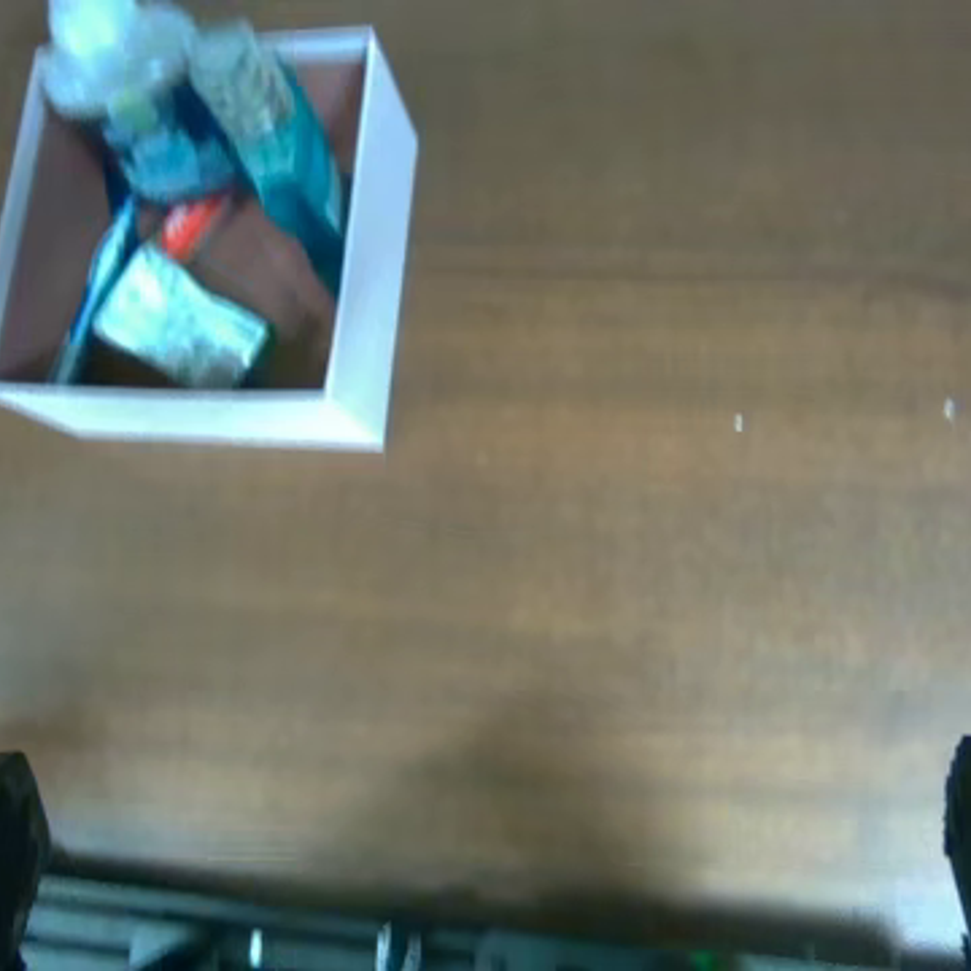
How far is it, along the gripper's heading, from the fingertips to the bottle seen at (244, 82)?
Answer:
306 mm
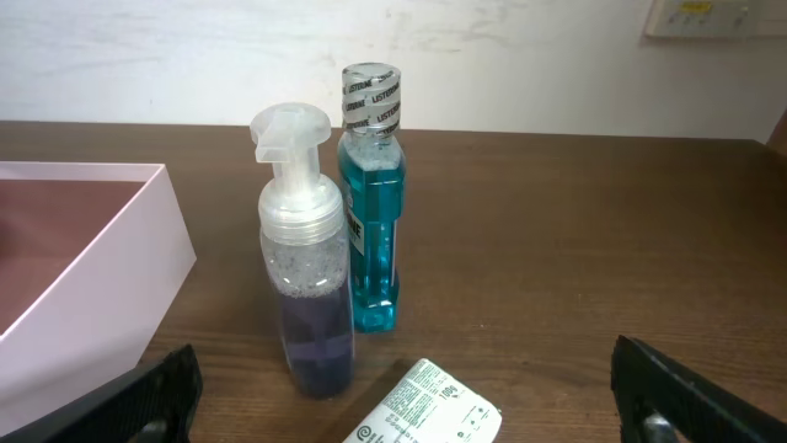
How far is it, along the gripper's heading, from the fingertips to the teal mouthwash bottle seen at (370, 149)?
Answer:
139 mm
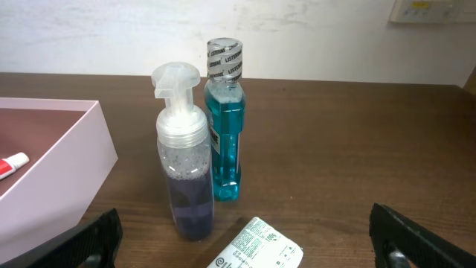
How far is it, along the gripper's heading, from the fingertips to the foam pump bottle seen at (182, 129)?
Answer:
94 mm
